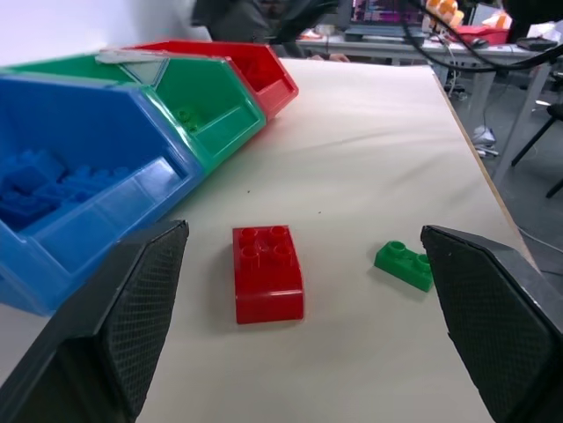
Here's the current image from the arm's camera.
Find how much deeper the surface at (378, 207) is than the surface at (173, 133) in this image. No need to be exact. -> 3 centimeters
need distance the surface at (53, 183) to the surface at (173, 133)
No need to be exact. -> 10 centimeters
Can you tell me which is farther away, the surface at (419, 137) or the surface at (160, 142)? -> the surface at (419, 137)
